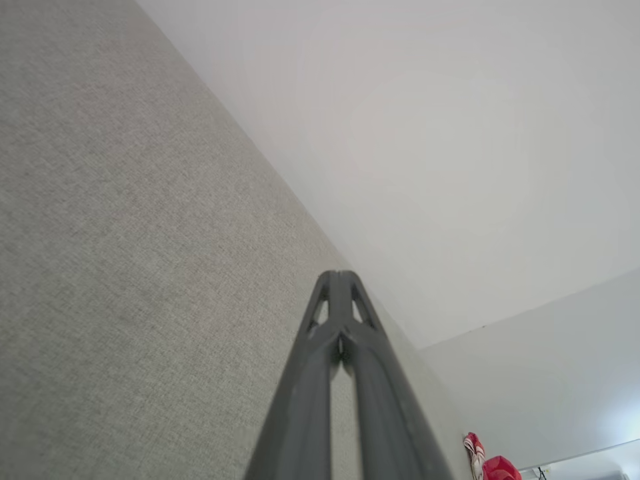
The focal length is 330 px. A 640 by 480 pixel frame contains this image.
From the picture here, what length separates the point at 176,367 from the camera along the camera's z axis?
0.199 metres

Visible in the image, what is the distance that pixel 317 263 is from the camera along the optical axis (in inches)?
15.98

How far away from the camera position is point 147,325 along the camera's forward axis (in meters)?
0.199

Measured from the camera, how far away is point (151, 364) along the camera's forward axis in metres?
0.189

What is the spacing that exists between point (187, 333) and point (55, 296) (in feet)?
0.247

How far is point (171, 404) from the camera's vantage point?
0.186 metres

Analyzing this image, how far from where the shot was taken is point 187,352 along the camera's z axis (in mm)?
209

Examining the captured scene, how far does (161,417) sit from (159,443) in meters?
0.012

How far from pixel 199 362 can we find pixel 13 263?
11.1cm

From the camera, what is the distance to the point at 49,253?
0.568 ft

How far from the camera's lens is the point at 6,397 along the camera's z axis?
134 millimetres

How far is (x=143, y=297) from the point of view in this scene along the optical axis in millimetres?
204

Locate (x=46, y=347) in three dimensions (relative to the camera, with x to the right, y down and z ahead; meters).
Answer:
(-0.125, 0.049, 0.153)

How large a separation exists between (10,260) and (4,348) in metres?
0.042

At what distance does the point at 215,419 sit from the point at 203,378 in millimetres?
25

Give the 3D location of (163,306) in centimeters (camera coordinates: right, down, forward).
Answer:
(-9.9, 4.2, 21.3)

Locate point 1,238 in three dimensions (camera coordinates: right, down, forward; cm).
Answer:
(-15.2, -0.1, 15.8)
